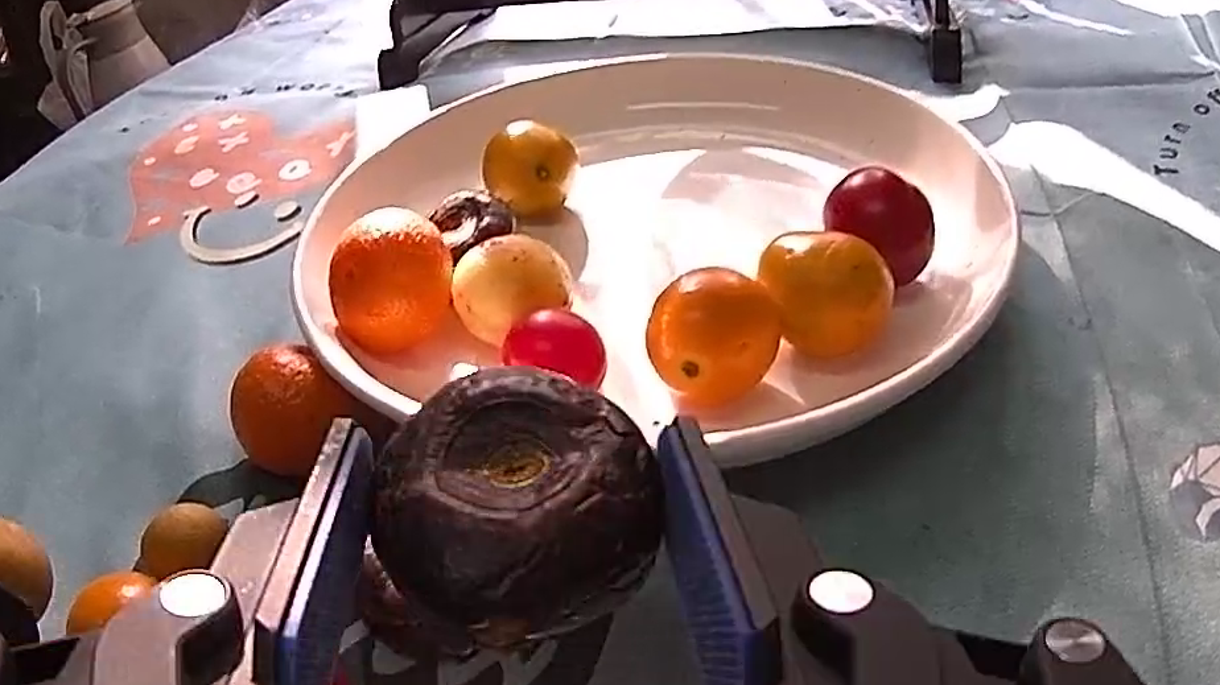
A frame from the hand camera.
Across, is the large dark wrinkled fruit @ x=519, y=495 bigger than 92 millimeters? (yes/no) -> No
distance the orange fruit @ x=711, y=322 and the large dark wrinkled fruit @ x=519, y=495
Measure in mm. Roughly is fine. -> Roughly 112 millimeters
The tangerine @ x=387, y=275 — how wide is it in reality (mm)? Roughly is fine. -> Roughly 39 millimeters
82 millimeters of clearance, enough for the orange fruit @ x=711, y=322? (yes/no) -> Yes
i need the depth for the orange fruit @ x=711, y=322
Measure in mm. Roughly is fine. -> Roughly 206 millimeters
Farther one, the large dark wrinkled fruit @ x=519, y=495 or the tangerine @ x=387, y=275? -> The tangerine
